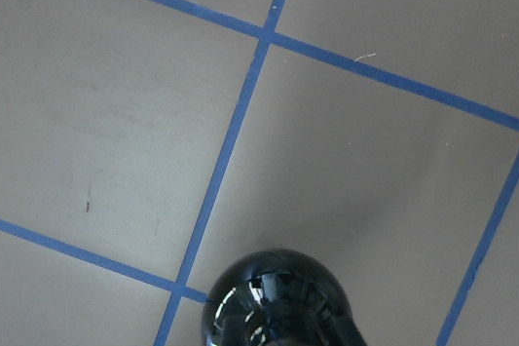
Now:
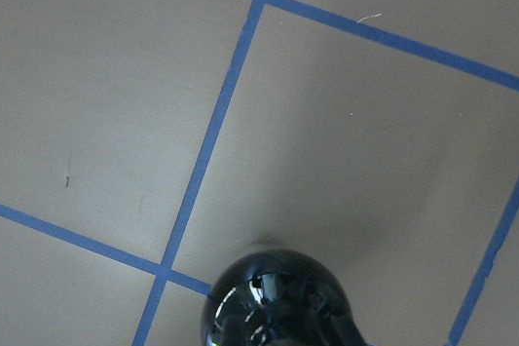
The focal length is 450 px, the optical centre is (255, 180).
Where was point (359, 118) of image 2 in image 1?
[357, 147]
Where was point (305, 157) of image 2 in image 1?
[307, 183]
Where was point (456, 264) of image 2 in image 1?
[443, 277]
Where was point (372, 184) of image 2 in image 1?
[368, 207]
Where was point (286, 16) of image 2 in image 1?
[290, 55]
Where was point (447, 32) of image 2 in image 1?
[435, 70]
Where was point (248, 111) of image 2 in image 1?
[256, 141]
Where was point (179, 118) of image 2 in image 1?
[192, 148]
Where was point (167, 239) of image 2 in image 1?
[182, 258]
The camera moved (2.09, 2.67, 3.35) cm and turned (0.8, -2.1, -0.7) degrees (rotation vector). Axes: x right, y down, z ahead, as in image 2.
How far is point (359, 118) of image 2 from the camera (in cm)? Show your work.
Same point in image 1: (357, 147)
Lens distortion: small
Without the rotation = (357, 147) rotated by (-0.8, 2.1, 0.7) degrees = (375, 154)
Disparity in y = 154 − 118 = 36 px
Pixels from centre = 154 − 180 = -26 px
Depth = (focal length × move down − pixels from centre × move ahead) ÷ disparity = (450 × 2.67 − (-26) × 3.35) ÷ 36 = (1201.5 − (-87.1)) ÷ 36 = 1288.6 ÷ 36 = 35.8 cm
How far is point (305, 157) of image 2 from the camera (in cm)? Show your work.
Same point in image 1: (307, 183)
Lens distortion: small
Without the rotation = (307, 183) rotated by (-0.8, 2.1, 0.7) degrees = (324, 190)
Disparity in y = 190 − 157 = 33 px
Pixels from centre = 190 − 180 = 10 px
Depth = (focal length × move down − pixels from centre × move ahead) ÷ disparity = (450 × 2.67 − 10 × 3.35) ÷ 33 = (1201.5 − 33.5) ÷ 33 = 1168 ÷ 33 = 35.4 cm
